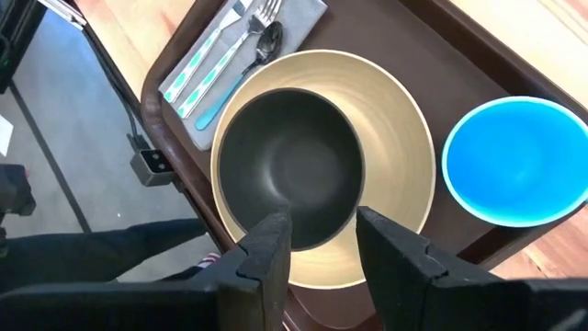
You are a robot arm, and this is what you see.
From where this photo was taken, how far away is the cup located at (514, 160)? Give it in m. Round it.
Answer:
0.26m
Is the distance from the camera to the spot at (39, 123) greater than the distance to the spot at (370, 149)?
Answer:
yep
Find the distance between the cup located at (514, 160) and the spot at (151, 42). Give it in m. Round it.
Answer:
0.50m
Report the depth value at the spot at (344, 22). Give it in m. Round it.
Answer:
0.33m
Any idea how far the spot at (344, 22) is from the spot at (93, 179)? Give it in m. Round it.
Answer:
2.07m
Is the spot at (279, 177) less than 0.73m from the camera?
Answer:
yep
What's the z-distance of the spot at (93, 179) from the camera? Give it in m. Round it.
Answer:
1.87m
Check which of the spot at (151, 42) and the spot at (396, 106) is farther from the camera.
Answer:
the spot at (151, 42)
